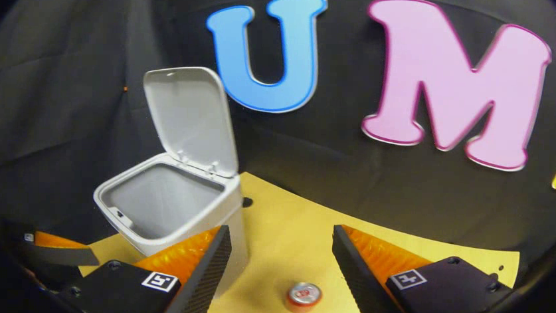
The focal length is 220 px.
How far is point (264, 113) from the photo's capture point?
54.9cm

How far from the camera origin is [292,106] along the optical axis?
18.59 inches

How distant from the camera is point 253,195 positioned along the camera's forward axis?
2.415ft

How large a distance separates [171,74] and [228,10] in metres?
0.303

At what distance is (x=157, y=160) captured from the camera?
376 mm

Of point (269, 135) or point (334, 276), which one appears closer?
point (334, 276)

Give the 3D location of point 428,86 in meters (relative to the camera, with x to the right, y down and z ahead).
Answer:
(0.255, -0.126, 0.273)

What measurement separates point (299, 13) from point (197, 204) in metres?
0.489

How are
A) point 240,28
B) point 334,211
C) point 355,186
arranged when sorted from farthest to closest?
point 334,211 → point 355,186 → point 240,28

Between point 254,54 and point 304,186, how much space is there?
455 millimetres

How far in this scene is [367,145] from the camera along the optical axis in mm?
426

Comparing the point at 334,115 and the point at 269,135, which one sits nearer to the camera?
the point at 334,115

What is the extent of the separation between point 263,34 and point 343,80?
0.213m

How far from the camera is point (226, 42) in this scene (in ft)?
1.478

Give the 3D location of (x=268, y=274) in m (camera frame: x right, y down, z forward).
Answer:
(-0.021, 0.330, 0.447)

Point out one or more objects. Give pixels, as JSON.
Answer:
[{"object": "can", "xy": [303, 296]}, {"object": "bin", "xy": [181, 213]}]

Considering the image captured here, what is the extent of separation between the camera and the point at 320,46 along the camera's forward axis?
35.2 cm

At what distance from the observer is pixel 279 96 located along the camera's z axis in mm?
474
